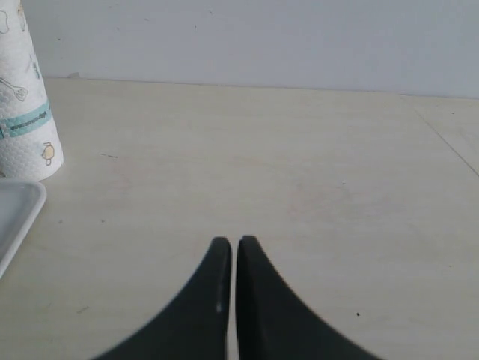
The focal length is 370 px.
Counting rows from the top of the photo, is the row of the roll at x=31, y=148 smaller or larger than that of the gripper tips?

The row number is smaller for the roll at x=31, y=148.

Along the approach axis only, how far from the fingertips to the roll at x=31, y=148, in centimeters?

The roll at x=31, y=148: 27.5 centimeters.

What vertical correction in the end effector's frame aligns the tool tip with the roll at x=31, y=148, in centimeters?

Move 5.0 centimeters down.

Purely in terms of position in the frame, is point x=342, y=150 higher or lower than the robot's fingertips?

In the frame, point x=342, y=150 appears higher than the robot's fingertips.

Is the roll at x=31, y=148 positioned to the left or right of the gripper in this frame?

Left, I think.

